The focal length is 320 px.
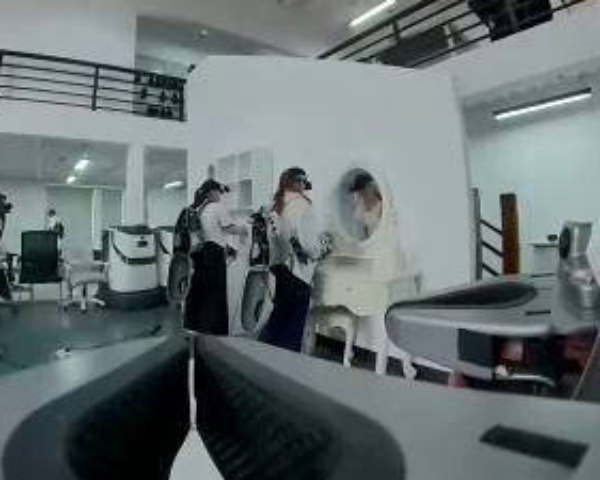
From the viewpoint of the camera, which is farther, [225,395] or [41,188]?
[41,188]

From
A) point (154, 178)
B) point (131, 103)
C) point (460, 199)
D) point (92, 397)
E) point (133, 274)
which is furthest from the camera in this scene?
point (154, 178)

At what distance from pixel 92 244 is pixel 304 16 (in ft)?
21.316

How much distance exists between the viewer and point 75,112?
3.584m

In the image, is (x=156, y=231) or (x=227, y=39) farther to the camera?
(x=227, y=39)

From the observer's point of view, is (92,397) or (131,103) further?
(131,103)

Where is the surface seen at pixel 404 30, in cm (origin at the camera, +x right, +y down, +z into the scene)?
(156.9, -267.2, 391.1)

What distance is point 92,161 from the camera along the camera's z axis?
438.9cm

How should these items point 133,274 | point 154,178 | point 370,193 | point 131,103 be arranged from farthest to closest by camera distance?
point 154,178 > point 131,103 > point 133,274 > point 370,193

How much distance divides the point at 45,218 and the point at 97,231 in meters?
0.952

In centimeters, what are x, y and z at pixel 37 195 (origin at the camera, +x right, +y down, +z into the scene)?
(-434.6, -60.5, 421.0)

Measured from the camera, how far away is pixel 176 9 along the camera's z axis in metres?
4.464

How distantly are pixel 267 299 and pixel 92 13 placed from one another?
16.546 feet

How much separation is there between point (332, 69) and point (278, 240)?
5.459 ft

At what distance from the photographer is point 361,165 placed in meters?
2.677

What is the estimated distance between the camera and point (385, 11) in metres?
5.819

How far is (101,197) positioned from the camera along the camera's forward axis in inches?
197.69

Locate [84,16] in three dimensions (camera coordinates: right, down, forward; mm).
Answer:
(-3159, -3473, 3445)

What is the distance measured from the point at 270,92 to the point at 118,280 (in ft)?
9.442

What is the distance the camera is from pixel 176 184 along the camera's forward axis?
218.98 inches

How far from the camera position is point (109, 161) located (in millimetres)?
4549

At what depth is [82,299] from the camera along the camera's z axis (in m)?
3.410

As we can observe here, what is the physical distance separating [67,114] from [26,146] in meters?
0.807
